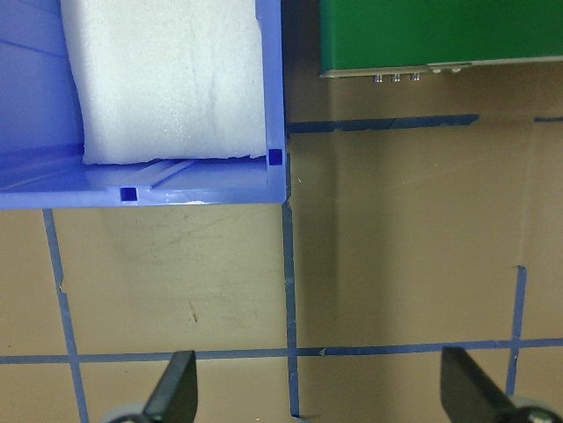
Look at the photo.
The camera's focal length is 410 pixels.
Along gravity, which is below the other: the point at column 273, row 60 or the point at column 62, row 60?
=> The point at column 62, row 60.
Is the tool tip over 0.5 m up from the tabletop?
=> No.
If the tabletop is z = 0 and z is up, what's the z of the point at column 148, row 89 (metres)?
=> 0.033 m.
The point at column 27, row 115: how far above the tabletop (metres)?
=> 0.091 m.
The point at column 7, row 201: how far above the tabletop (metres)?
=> 0.139 m.
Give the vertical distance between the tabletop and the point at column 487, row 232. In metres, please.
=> 0.000 m.
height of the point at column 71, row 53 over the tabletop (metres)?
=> 0.035 m.
